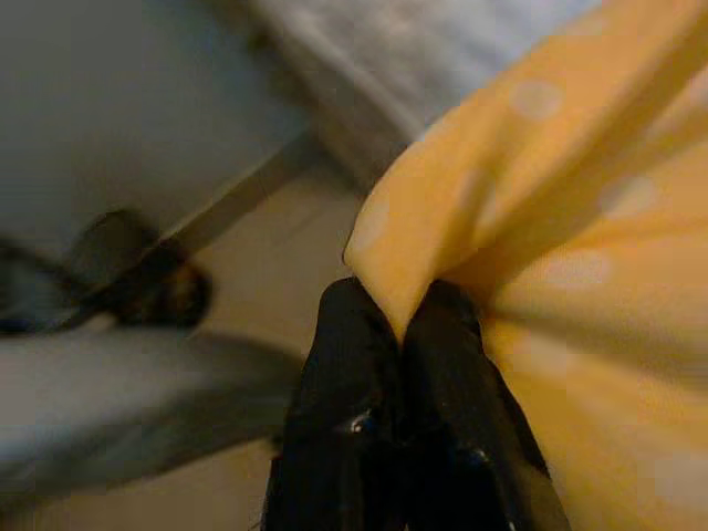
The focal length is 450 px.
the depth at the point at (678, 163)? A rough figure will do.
9 cm
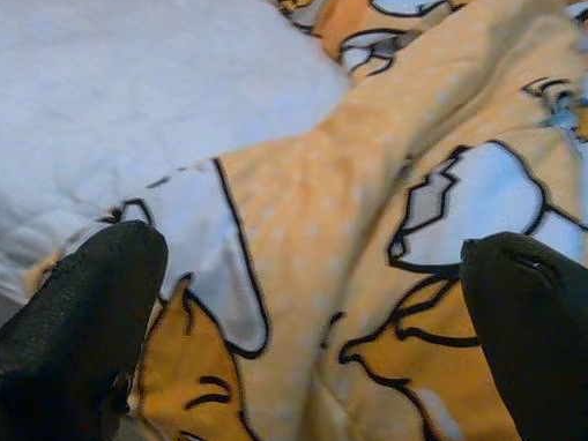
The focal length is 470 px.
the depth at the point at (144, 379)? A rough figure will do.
36 cm
